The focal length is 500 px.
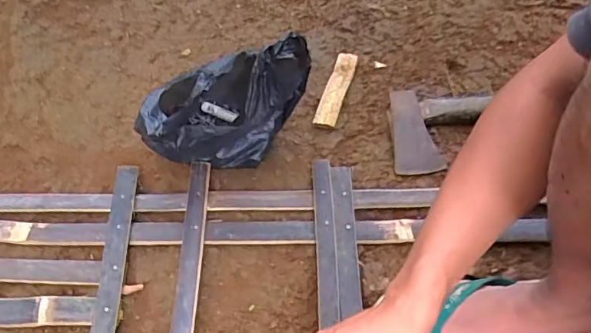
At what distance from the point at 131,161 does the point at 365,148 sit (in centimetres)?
33.4

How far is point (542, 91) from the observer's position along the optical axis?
429mm

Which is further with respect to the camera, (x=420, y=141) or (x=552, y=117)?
(x=420, y=141)

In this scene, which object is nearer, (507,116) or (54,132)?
(507,116)

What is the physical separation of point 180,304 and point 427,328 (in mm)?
272

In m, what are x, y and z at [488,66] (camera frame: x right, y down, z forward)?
(0.290, -0.153, 0.799)

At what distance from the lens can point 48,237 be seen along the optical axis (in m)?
0.61

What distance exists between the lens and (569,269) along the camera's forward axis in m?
0.42

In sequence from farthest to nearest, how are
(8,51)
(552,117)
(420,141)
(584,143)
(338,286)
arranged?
(8,51) > (420,141) > (338,286) > (552,117) > (584,143)

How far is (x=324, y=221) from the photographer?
62.9cm

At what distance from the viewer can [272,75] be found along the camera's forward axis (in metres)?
0.55

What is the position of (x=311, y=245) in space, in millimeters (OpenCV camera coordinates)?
(18, 98, 631)

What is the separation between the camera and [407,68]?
2.602 ft

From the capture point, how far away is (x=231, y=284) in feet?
2.01

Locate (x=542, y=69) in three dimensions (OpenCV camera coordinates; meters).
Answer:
(0.200, -0.080, 0.435)

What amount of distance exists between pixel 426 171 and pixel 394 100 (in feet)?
0.35

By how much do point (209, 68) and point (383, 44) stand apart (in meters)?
0.33

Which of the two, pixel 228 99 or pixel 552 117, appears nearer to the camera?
pixel 552 117

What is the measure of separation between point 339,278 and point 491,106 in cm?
25.3

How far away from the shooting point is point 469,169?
44.1 centimetres

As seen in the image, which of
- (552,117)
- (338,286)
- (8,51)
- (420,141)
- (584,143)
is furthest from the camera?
(8,51)

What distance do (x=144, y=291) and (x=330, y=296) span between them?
8.75 inches

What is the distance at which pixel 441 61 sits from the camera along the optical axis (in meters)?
0.80
